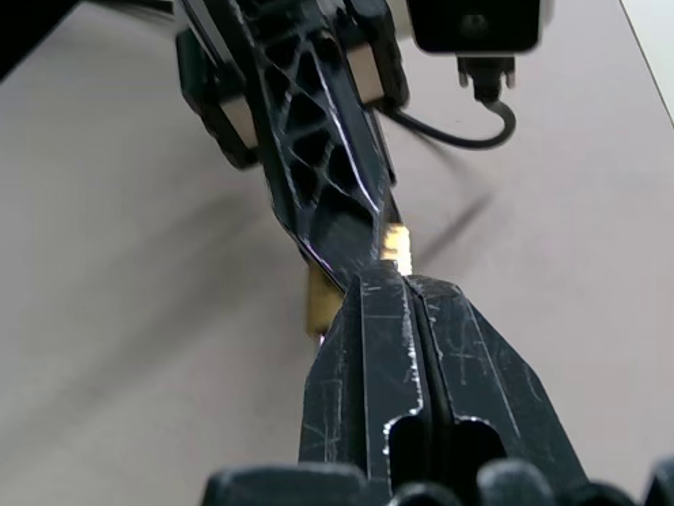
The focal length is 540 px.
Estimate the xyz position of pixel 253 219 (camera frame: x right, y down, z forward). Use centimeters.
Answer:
(-3.6, -1.5, 23.6)

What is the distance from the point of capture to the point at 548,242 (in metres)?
0.274

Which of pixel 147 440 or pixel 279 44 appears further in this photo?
pixel 147 440

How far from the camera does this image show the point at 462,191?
11.01 inches

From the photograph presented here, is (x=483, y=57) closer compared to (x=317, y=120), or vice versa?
(x=317, y=120)

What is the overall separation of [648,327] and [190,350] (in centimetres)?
21.7

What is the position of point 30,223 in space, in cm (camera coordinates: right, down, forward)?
(-11.6, -1.1, 20.7)

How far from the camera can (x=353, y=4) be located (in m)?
0.141

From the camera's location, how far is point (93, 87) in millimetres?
255

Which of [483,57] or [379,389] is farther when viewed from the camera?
[483,57]

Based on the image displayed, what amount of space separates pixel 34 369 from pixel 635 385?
0.242 meters

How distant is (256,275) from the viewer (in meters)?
0.222

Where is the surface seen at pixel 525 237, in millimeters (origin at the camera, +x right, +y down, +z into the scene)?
(97, -8, 271)

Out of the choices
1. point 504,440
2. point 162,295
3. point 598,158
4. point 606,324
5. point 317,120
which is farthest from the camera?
point 598,158

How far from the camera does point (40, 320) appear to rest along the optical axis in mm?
188

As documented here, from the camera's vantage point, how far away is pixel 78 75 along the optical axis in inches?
10.12

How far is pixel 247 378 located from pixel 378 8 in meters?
0.130

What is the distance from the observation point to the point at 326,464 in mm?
55

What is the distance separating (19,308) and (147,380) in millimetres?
51

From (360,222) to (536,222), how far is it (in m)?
0.187

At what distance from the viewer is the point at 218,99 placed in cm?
14.0

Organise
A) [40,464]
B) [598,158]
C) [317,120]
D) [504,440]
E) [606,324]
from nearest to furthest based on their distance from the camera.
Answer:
1. [504,440]
2. [317,120]
3. [40,464]
4. [606,324]
5. [598,158]

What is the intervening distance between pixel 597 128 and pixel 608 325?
16.3cm
